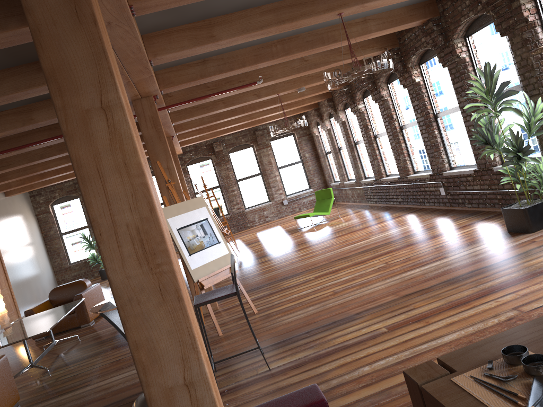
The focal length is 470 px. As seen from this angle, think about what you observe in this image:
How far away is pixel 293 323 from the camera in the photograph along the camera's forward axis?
16.2ft

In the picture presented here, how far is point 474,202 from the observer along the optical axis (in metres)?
7.80

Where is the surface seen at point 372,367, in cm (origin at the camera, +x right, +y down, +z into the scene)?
(74, 136, 343)

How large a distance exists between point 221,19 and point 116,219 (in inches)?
143

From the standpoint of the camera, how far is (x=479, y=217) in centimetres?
725

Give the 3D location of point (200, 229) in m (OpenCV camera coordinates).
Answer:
(-0.86, 0.59, 5.73)

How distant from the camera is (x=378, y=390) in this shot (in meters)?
3.08

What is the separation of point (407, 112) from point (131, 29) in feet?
22.4

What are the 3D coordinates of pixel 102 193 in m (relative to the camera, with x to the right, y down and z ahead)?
(-0.75, 0.05, 2.07)

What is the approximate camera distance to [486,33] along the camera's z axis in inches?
261

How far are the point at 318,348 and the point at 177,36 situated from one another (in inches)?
137

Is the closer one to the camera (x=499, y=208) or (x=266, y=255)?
(x=499, y=208)

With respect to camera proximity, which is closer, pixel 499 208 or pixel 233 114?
pixel 499 208

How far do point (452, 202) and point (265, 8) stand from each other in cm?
521

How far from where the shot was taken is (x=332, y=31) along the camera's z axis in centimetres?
686

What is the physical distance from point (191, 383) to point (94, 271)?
14.1m

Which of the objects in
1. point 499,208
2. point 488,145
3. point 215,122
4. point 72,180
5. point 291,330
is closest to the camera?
point 291,330

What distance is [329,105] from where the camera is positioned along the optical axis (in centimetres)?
1292

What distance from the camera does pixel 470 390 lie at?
179 centimetres

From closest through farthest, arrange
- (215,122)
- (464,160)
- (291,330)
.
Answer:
(291,330)
(464,160)
(215,122)

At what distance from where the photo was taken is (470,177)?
7.70 meters

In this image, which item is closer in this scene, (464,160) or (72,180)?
(464,160)

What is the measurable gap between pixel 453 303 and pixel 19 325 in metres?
5.89
